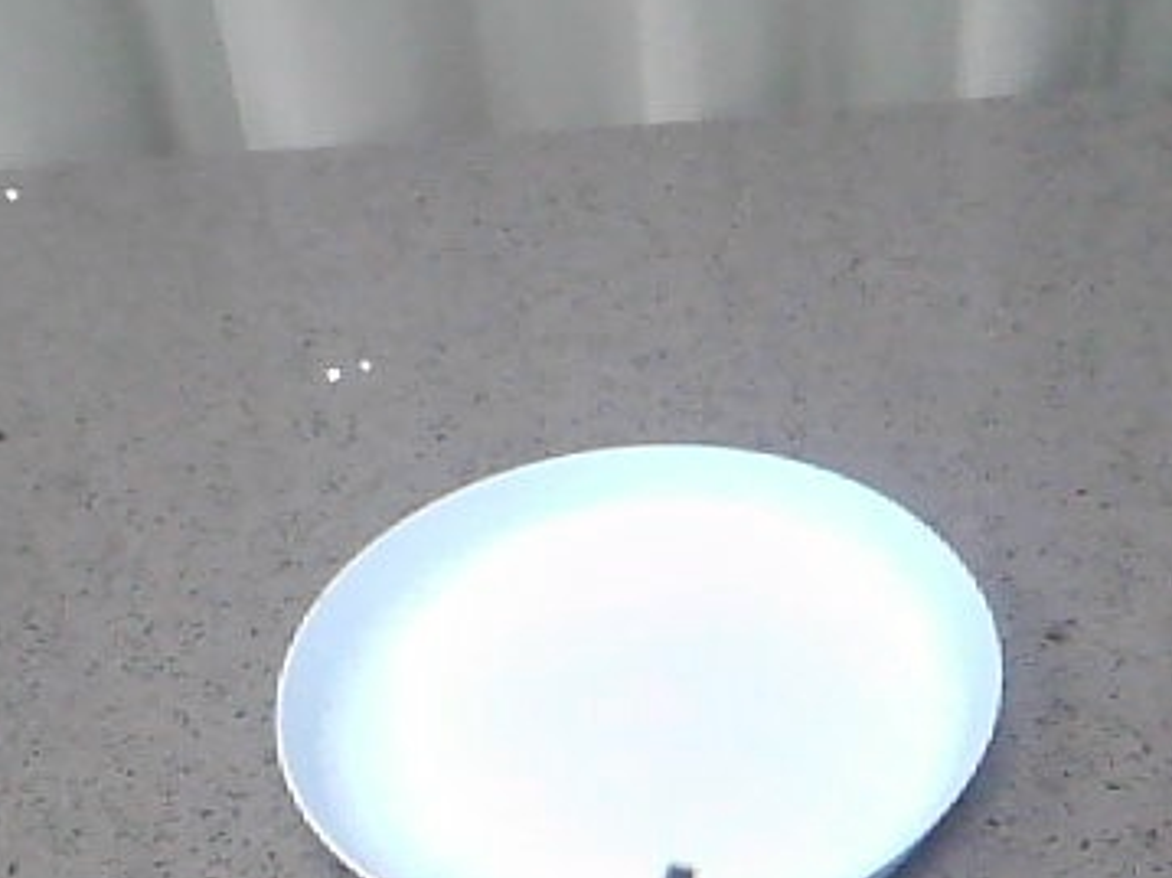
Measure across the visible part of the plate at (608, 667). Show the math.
Physical size ≈ 18.2 cm
Edges: (280, 719), (1000, 673)
Size in pixels = √((1000 - 280)² + (719 - 673)²) = 721 px
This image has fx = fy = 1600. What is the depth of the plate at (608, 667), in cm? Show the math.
Depth = focal length · physical size / size in pixels = 1600 · 18.2 / 721 = 40.4 cm
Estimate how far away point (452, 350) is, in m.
0.56
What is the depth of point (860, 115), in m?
0.67
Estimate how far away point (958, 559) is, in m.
0.46
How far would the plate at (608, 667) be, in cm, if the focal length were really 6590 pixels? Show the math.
Depth = focal length · physical size / size in pixels = 6590 · 18.2 / 721 = 166.3 cm
